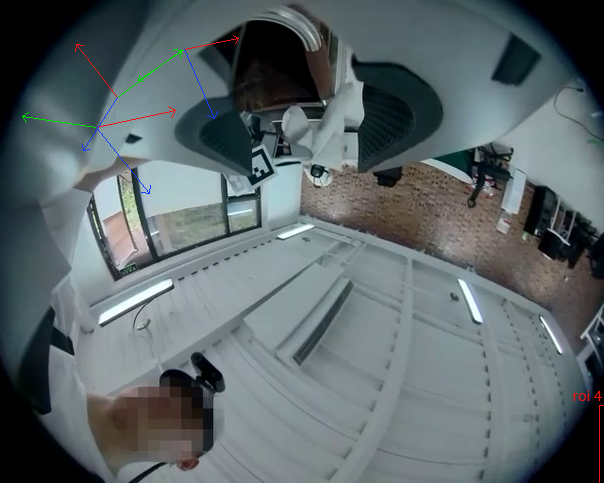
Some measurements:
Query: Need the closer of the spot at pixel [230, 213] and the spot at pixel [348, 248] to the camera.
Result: the spot at pixel [230, 213]
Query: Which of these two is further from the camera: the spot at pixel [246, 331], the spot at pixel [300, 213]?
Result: the spot at pixel [300, 213]
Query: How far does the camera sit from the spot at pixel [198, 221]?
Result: 9.5 feet
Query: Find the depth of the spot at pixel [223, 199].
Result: 10.4 feet
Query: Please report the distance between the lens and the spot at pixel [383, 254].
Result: 11.6 feet
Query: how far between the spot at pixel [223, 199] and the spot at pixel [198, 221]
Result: 2.7 feet
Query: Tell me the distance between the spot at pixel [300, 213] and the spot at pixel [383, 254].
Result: 10.2 feet
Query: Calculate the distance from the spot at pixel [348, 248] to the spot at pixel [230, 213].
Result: 11.1 feet
